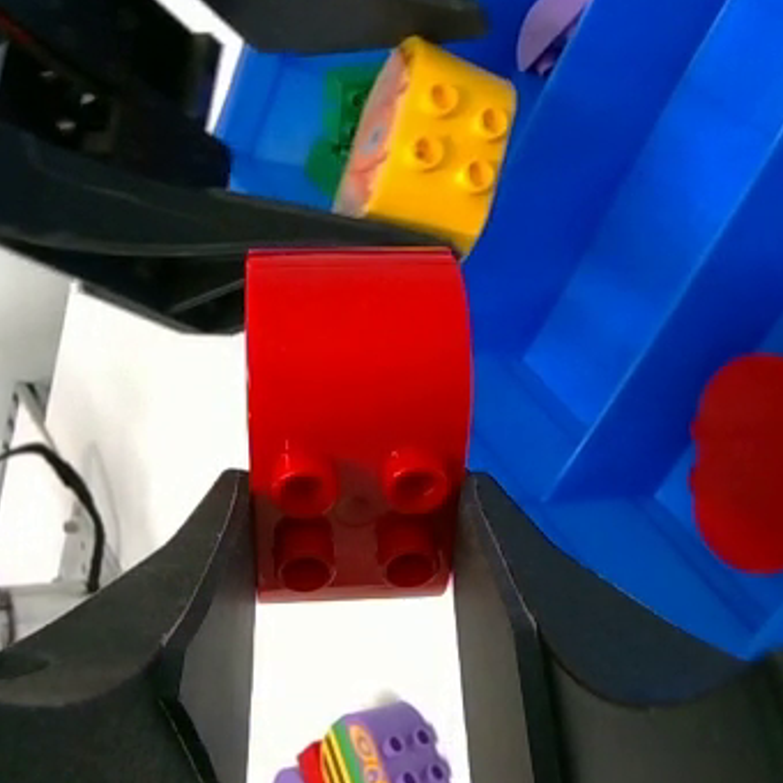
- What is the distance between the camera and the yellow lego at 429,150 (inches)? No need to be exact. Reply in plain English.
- Relative to the camera, the yellow lego at 429,150 sits at a depth of 9 in.
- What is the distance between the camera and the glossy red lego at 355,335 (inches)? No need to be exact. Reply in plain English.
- Relative to the camera, the glossy red lego at 355,335 sits at a depth of 5 in.
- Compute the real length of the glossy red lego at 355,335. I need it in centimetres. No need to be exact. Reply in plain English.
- The overall length of the glossy red lego at 355,335 works out to 5 cm.
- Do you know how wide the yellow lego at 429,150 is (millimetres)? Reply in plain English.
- Width-wise, the yellow lego at 429,150 comes in at 44 mm.
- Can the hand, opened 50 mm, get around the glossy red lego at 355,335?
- yes
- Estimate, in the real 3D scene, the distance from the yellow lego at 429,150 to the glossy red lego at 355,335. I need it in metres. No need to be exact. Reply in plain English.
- The segment joining the yellow lego at 429,150 and the glossy red lego at 355,335 has a length of 0.12 m.
